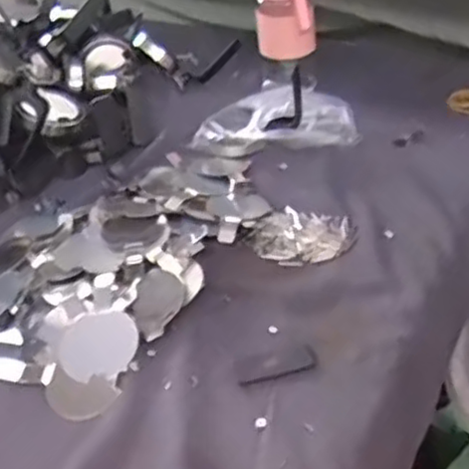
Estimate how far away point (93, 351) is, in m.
0.506
